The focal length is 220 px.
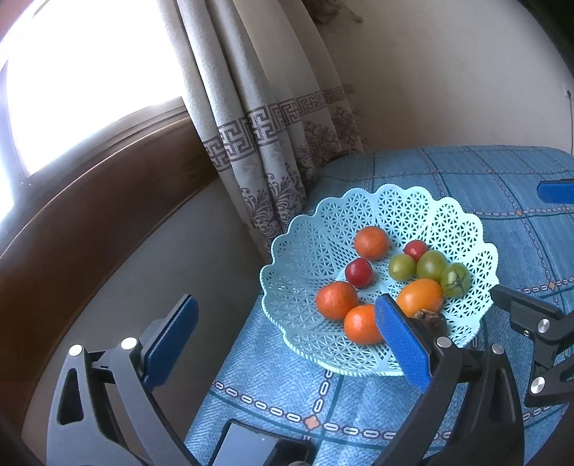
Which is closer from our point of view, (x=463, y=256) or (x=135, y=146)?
(x=463, y=256)

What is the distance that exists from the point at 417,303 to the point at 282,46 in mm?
575

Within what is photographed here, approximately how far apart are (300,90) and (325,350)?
0.54 metres

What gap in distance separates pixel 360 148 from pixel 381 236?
0.62 meters

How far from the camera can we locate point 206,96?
8.84 inches

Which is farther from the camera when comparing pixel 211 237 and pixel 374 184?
pixel 374 184

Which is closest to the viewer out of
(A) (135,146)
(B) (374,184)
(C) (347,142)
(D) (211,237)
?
(A) (135,146)

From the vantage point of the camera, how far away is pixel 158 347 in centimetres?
6.6

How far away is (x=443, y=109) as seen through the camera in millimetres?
744

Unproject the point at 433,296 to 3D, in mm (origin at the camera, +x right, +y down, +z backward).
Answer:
(120, 49, -146)

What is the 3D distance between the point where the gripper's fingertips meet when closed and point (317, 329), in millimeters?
72

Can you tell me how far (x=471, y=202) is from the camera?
9.22 inches

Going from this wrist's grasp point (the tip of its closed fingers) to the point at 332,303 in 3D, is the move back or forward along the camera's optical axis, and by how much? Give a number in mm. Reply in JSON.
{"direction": "forward", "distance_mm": 46}

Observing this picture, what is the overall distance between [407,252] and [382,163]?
283mm

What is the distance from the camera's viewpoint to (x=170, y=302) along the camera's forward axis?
0.26 metres

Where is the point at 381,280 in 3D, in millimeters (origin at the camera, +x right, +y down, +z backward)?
(98, 47, -211)

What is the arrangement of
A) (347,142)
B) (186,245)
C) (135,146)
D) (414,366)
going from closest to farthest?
(414,366), (135,146), (186,245), (347,142)

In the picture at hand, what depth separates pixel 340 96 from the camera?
622mm

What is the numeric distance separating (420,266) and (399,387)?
0.11 metres

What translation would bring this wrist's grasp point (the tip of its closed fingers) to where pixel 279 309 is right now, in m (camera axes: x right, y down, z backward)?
(-0.005, 0.028, -0.051)

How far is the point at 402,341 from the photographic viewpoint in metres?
0.08

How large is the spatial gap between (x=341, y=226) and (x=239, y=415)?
23.5 cm

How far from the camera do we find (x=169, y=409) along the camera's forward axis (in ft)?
0.69

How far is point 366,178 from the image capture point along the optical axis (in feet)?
1.26

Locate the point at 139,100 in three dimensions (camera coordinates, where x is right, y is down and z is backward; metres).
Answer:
(-0.279, -0.256, -0.293)

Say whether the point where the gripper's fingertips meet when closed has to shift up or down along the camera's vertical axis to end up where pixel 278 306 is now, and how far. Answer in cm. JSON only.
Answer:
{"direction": "down", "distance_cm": 2.6}

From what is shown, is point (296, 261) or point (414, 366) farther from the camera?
point (296, 261)
